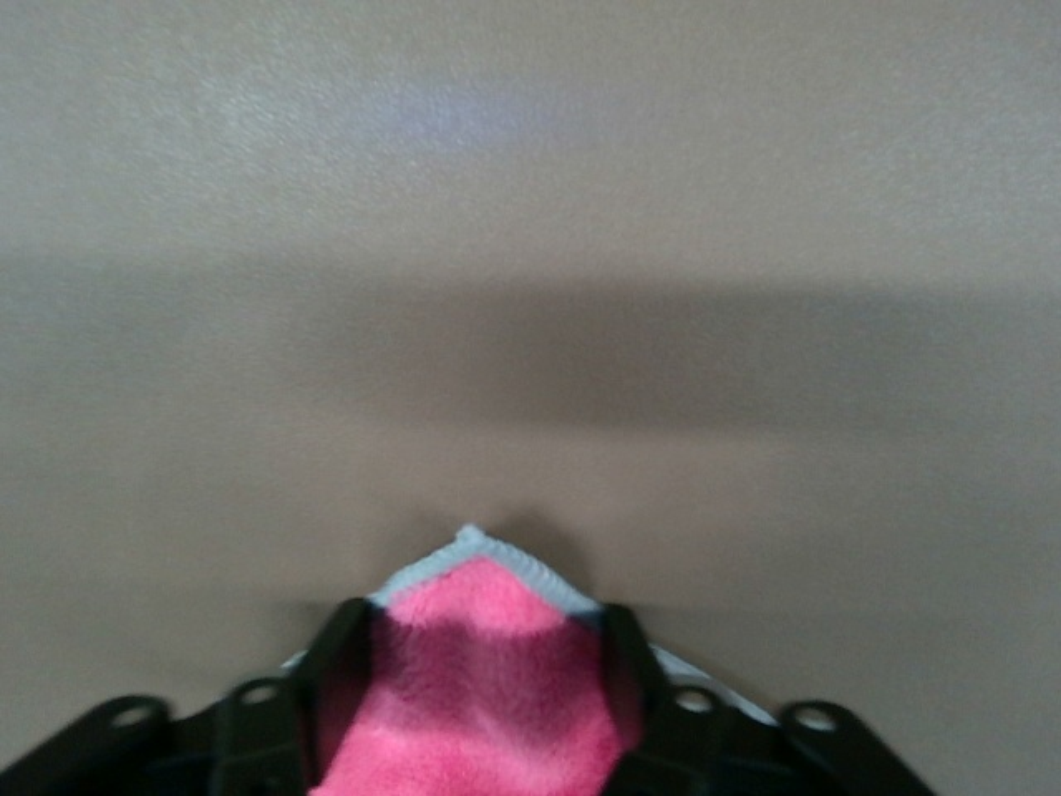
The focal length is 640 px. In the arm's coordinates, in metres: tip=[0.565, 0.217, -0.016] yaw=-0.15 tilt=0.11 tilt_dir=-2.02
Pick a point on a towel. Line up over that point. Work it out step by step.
Towel: at (481, 664)
Spot straight below the gripper: (492, 634)
Error right in the image ~ 0.001 m
Error up in the image ~ 0.009 m, ignoring height (the point only appears below the landing spot because of the viewpoint)
Image right, in the arm's axes = (cos(yaw), sin(yaw)) = (cos(-0.15), sin(-0.15)) = (0.989, -0.149)
Image up, in the arm's axes = (-sin(yaw), cos(yaw)) = (0.149, 0.989)
Move = error right * image right + error up * image up = 0.001 * (0.989, -0.149) + 0.009 * (0.149, 0.989) = (0.002, 0.009) m
New position = tip + move = (0.565, 0.217) + (0.002, 0.009) = (0.567, 0.226) m
Distance to move = sqrt(0.002**2 + 0.009**2) = 0.009 m
Lined up to begin with (within 0.02 m)? 0.009 < 0.02, so yes
